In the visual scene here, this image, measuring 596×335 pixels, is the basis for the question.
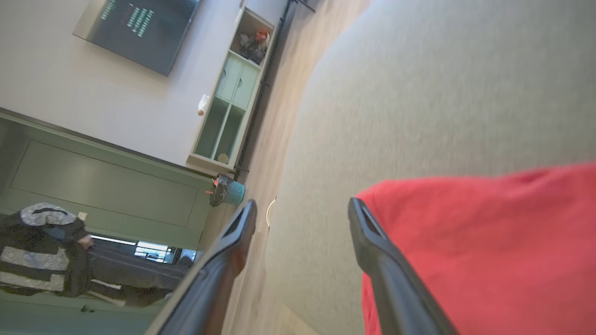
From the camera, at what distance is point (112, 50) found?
1.79 m

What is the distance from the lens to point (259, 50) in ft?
7.48

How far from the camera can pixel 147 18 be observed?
74.93 inches

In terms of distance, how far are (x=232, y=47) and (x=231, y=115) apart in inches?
27.73

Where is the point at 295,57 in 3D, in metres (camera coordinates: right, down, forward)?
(-0.021, -0.902, 1.905)

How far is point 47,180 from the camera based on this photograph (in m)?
1.77

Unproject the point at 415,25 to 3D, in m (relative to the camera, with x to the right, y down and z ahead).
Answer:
(0.135, -0.162, 0.262)

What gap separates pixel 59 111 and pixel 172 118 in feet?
2.69

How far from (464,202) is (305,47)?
1.90 metres

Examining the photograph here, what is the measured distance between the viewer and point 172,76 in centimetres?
205.8

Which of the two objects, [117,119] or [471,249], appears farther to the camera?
[117,119]

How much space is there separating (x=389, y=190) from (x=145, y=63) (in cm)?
236.7

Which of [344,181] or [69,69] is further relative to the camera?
[69,69]

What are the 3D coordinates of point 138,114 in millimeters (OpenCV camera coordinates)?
(-1373, -446, 1949)

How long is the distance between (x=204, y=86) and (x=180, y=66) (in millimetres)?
255

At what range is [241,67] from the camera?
211.2cm

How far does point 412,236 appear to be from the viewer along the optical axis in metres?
0.15

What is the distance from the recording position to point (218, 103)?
7.022ft

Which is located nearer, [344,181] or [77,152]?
[344,181]

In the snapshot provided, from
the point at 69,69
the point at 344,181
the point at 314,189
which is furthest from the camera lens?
the point at 69,69

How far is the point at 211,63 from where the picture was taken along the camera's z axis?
87.09 inches

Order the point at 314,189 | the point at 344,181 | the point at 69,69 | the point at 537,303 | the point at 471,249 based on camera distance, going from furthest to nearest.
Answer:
the point at 69,69
the point at 314,189
the point at 344,181
the point at 471,249
the point at 537,303

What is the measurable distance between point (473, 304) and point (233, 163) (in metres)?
2.08
